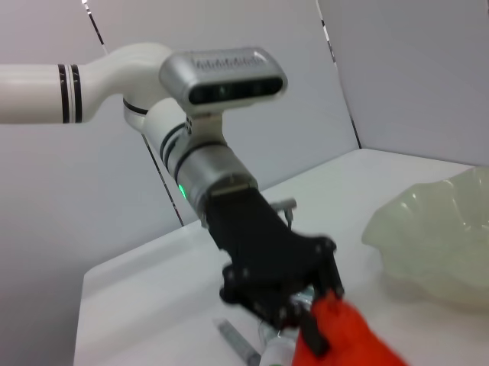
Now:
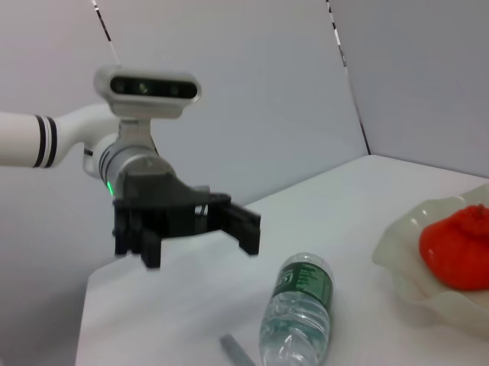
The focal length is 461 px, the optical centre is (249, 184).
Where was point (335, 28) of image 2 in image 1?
[323, 25]
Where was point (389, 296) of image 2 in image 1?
[380, 276]
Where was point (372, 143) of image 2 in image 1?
[362, 138]
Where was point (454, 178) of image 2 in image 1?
[443, 167]
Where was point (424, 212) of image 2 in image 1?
[413, 196]
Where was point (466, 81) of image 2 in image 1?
[451, 71]
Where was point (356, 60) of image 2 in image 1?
[345, 56]
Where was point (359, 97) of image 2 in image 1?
[349, 92]
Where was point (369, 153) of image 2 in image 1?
[360, 147]
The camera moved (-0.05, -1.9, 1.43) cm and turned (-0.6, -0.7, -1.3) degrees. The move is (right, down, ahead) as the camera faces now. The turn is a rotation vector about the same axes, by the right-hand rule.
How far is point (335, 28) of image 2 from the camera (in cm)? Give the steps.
In image 1: (323, 25)
Lens distortion: small
Corrected for the turn = (323, 25) rotated by (0.6, 0.7, 1.3) degrees = (333, 21)
Shift in y = 21 - 28 = -7 px, too small to triangulate
Estimated depth: about 87.4 cm
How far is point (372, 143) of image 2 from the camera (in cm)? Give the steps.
In image 1: (362, 138)
Lens distortion: small
Corrected for the turn = (362, 138) rotated by (0.6, 0.7, 1.3) degrees = (369, 136)
Shift in y = 136 - 143 = -7 px, too small to triangulate
Estimated depth: about 93.1 cm
